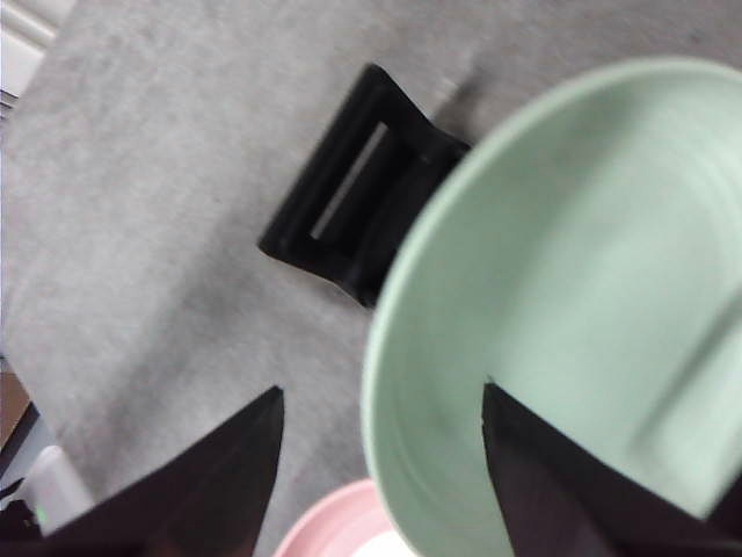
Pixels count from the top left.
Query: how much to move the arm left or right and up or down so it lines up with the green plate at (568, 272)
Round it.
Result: 7 centimeters to the right; 0 centimeters up
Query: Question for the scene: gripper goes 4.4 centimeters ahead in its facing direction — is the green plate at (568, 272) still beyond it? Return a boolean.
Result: true
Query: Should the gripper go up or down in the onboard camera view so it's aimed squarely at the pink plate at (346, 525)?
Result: down
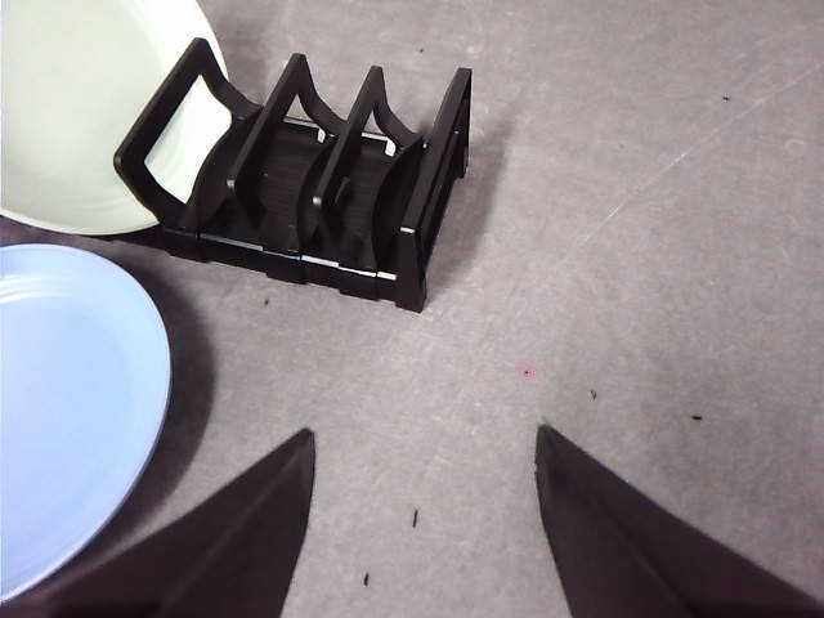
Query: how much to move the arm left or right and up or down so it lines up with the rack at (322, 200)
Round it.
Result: 5 centimeters to the left; 2 centimeters up
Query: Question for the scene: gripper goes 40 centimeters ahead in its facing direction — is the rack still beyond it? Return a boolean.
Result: false
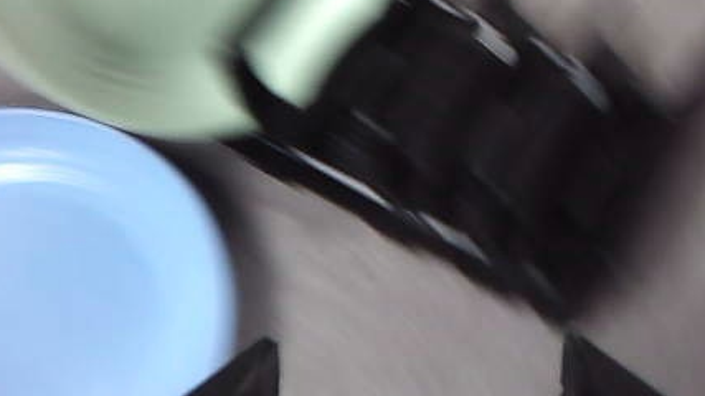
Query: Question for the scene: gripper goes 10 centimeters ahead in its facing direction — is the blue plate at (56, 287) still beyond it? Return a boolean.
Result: true
